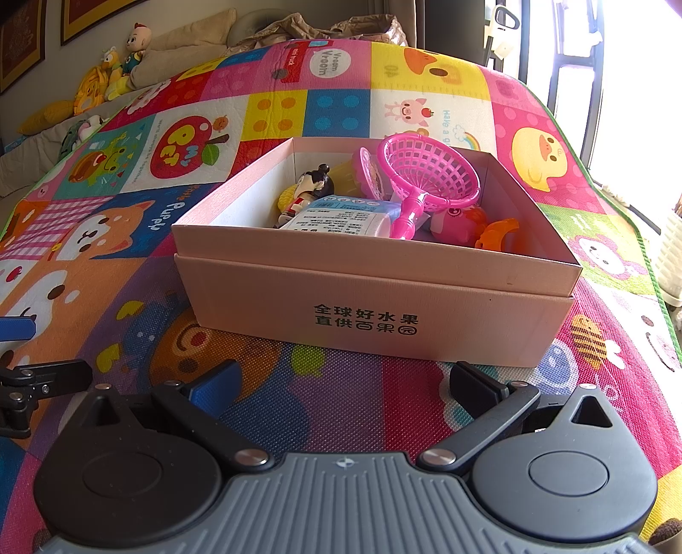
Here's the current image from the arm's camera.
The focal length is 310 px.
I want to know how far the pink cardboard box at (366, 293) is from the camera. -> Approximately 14.0 centimetres.
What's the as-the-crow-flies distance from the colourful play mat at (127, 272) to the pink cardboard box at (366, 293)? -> Approximately 21.8 centimetres.
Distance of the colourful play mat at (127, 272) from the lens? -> Approximately 22.9 centimetres.
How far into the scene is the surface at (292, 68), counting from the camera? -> Approximately 45.2 centimetres.
